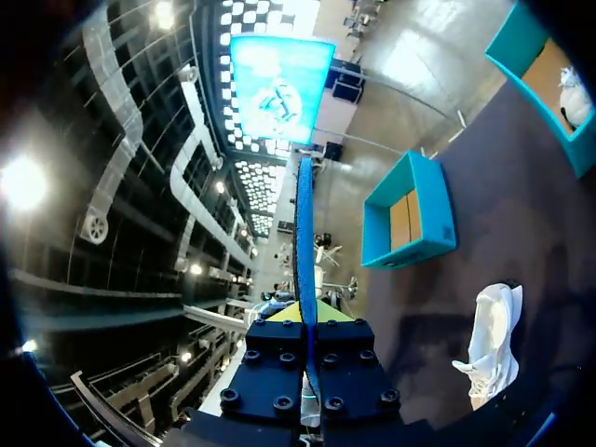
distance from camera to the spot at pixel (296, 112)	1.32 m.
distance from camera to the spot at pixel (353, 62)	4.29 m.
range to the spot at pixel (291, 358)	0.07 m.
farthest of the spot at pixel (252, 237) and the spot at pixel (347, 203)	The spot at pixel (252, 237).
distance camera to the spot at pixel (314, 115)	1.34 m.
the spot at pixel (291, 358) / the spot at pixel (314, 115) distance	1.58 m.
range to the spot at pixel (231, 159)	7.12 m.
